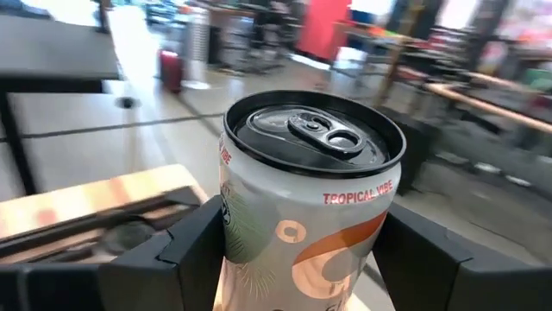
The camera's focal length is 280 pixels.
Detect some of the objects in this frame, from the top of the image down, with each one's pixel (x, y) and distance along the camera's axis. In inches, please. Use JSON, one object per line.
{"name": "wooden desk", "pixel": [341, 28], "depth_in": 162.5}
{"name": "white cylindrical bin", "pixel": [197, 36], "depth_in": 131.4}
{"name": "red partition panel", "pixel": [316, 39], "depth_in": 200.0}
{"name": "wooden desk", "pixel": [38, 48], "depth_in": 28.5}
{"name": "gray table", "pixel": [36, 55], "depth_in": 26.8}
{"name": "wooden desk", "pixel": [545, 56], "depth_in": 83.6}
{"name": "red suitcase", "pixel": [171, 63], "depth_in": 123.1}
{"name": "wooden desk", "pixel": [512, 85], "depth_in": 79.6}
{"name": "wooden desk", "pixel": [444, 91], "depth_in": 84.9}
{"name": "wooden desk", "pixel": [21, 215], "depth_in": 17.7}

